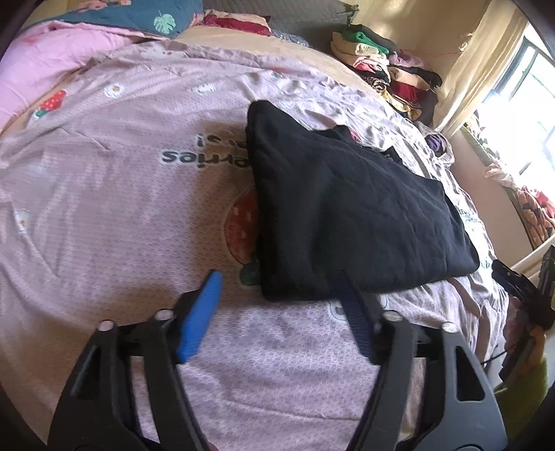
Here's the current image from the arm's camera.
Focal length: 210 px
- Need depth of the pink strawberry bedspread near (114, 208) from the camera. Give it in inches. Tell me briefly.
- Looks like 5 inches.
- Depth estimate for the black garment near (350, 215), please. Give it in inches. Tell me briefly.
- Close to 8 inches.
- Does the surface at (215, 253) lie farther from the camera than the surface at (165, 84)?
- No.
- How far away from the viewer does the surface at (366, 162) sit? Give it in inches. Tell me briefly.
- Somewhere near 10 inches.
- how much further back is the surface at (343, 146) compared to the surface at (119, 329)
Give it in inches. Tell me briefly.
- By about 8 inches.
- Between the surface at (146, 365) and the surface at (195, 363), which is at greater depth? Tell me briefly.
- Looks like the surface at (195, 363).
